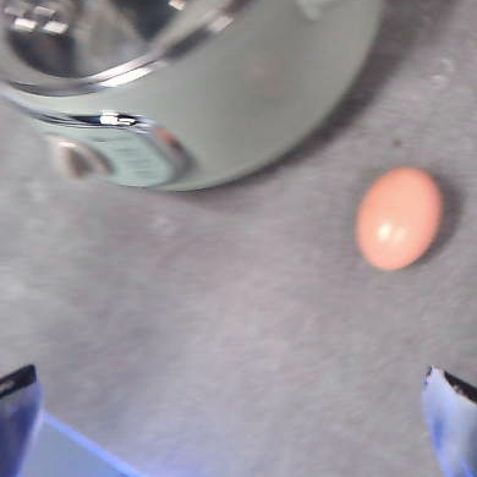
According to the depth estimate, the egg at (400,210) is 11.7 inches from the camera.
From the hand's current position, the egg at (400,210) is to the right.
